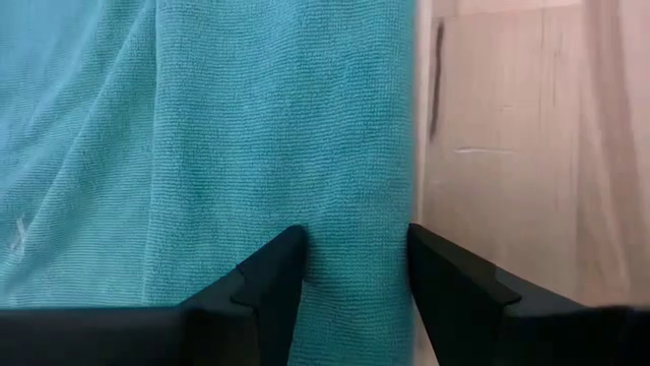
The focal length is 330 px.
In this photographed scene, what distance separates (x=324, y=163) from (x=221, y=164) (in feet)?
0.132

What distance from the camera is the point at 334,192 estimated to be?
0.358ft

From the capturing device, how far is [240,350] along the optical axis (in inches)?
1.95

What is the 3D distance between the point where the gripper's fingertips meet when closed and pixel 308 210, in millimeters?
20

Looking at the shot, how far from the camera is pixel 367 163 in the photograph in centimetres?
10.7

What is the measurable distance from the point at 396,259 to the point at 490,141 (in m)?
0.048

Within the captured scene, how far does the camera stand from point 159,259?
12.1cm

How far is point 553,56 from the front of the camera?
101 mm

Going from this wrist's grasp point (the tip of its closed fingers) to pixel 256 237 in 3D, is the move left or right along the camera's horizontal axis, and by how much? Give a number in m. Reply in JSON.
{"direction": "left", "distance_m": 0.035}

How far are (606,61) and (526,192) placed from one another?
45mm

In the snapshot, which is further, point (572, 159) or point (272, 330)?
point (572, 159)

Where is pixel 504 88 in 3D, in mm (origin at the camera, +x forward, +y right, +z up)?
(104, 56, 31)

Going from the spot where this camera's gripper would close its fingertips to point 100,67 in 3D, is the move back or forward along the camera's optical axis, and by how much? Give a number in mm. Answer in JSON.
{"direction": "forward", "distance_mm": 37}

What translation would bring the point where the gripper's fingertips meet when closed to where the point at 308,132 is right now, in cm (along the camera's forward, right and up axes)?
(0.5, -1.7, 3.8)

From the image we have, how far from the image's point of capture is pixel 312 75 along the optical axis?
0.114 meters

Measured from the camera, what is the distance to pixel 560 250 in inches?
3.89

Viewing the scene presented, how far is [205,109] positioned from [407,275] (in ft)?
0.312

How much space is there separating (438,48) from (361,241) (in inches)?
2.72

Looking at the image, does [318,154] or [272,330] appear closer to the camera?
[272,330]

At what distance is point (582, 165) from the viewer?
0.098m

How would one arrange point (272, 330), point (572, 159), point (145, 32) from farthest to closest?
point (145, 32) > point (572, 159) > point (272, 330)

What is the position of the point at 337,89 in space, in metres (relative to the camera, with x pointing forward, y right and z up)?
(0.111, 0.003, 0.033)

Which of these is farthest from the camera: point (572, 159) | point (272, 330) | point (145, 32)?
point (145, 32)

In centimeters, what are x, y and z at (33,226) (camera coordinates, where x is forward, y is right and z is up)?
(14.3, -13.0, -1.8)

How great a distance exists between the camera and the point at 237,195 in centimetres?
12.1

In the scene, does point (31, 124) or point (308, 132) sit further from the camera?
point (31, 124)

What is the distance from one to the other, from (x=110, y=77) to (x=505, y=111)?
0.511 ft
